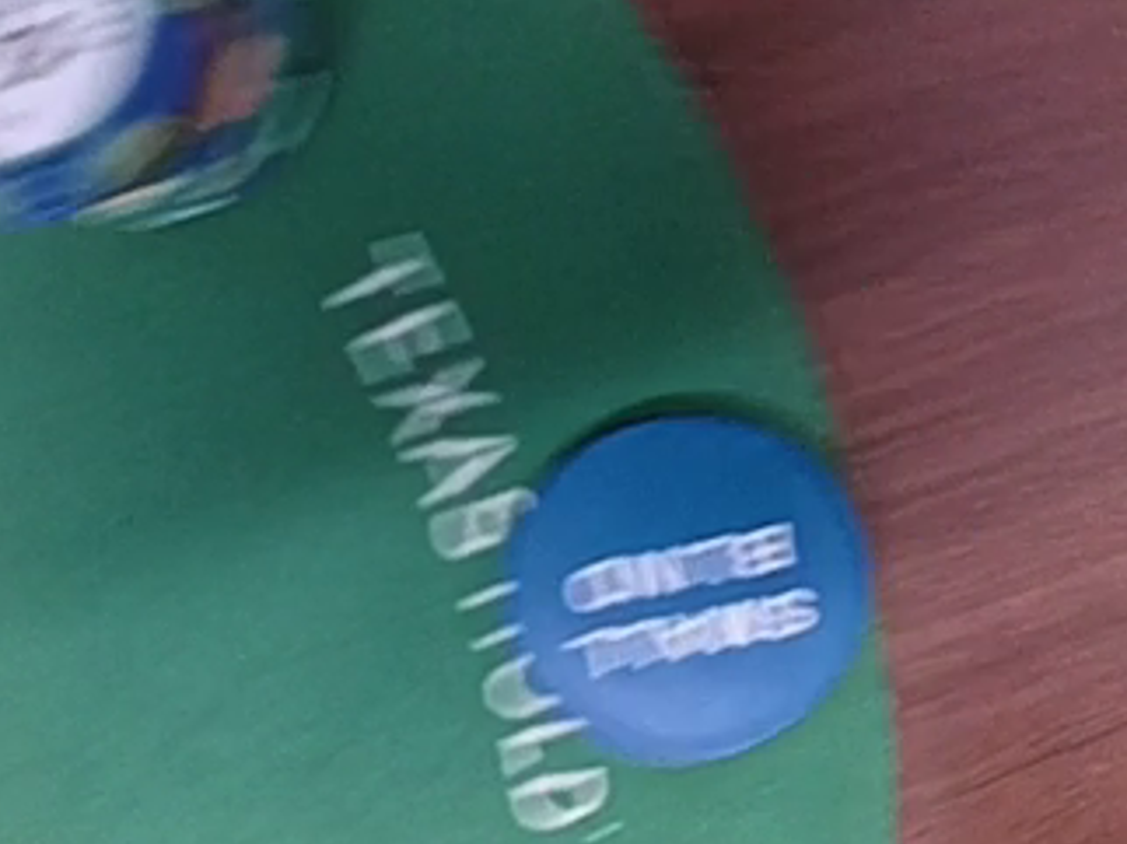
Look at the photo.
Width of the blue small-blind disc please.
4.8 centimetres, roughly.

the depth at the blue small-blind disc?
The depth is 15.5 centimetres.

